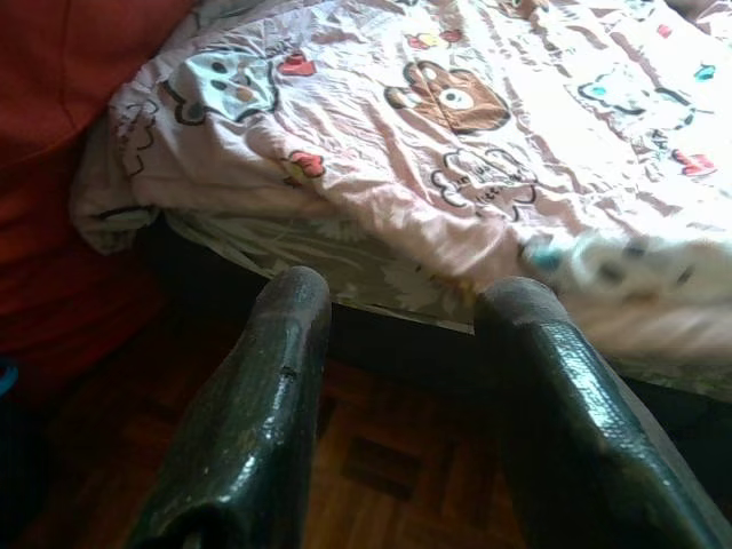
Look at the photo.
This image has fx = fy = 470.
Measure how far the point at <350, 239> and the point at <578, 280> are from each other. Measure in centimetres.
Approx. 28.6 cm.
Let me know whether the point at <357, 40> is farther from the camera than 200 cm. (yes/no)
No.
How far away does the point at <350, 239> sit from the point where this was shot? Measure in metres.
Approx. 0.618 m.
